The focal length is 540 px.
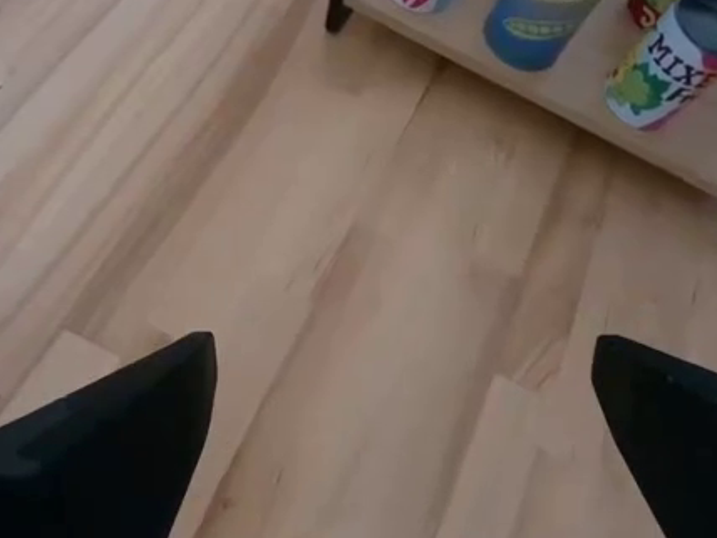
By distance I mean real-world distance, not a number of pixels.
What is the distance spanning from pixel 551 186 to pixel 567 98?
7.3 cm

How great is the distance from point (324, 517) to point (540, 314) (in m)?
0.216

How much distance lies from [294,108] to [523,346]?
0.259 meters

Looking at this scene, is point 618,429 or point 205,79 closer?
point 618,429

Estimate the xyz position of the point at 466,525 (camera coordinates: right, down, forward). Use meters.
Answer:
(0.071, 0.169, 0.355)

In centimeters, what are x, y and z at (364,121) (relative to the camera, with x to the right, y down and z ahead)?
(0.5, -12.1, 44.6)

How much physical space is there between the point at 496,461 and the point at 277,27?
0.388 metres

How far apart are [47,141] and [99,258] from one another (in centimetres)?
10.0

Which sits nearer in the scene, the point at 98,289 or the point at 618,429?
the point at 618,429

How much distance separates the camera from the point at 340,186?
1.384 feet

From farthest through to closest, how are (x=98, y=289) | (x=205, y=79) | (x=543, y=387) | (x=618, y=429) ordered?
(x=205, y=79) → (x=543, y=387) → (x=98, y=289) → (x=618, y=429)

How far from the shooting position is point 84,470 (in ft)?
0.212

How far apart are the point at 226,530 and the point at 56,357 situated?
0.153m

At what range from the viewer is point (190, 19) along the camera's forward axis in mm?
449

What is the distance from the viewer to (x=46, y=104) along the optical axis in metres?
0.400

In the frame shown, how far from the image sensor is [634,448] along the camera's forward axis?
0.308ft

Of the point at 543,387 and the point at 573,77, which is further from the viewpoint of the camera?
the point at 573,77

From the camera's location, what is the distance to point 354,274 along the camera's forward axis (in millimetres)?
400

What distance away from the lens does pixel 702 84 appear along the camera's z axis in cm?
38.5

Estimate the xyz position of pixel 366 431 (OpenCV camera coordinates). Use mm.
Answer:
(5, 109, 364)

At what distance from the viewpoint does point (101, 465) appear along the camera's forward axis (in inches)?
2.67

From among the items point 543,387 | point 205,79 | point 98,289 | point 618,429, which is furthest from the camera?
point 205,79

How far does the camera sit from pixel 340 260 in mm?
401
